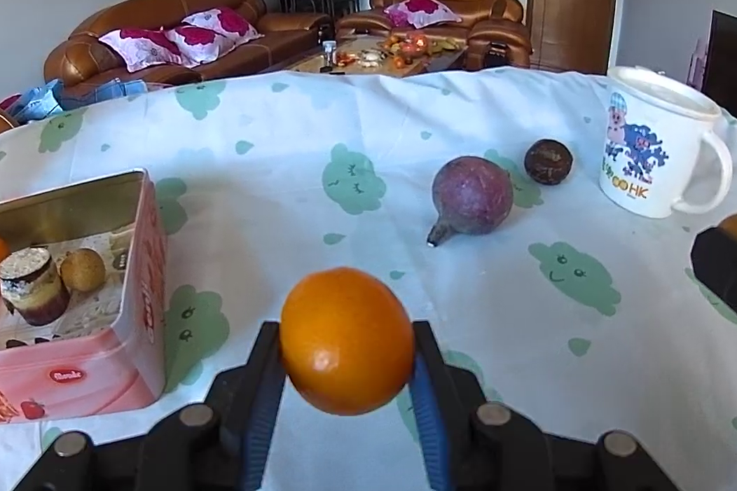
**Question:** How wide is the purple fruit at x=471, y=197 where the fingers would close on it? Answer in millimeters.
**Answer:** 48 mm

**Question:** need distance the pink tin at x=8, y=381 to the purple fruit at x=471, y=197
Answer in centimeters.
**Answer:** 25.3 cm

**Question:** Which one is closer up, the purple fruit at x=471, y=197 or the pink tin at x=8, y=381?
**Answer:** The pink tin

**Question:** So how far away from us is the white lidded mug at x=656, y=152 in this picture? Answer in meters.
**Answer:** 0.245 m

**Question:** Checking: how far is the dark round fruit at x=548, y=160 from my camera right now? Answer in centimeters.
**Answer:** 30.8 cm

